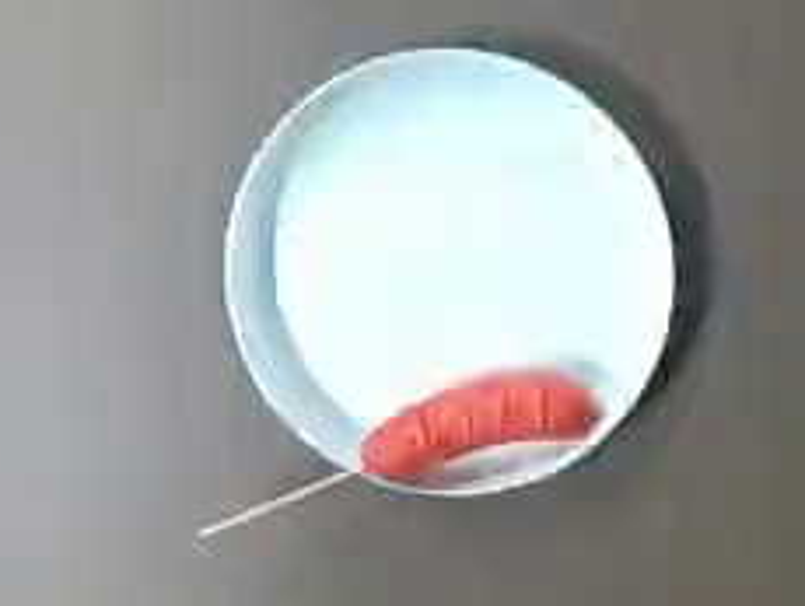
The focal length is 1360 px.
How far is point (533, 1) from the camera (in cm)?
55.5
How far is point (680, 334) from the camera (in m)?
0.573
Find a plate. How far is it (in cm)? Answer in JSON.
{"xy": [442, 218], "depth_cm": 56.8}
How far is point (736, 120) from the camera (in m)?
0.558
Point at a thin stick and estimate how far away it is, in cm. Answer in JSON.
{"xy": [334, 478], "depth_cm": 59.0}
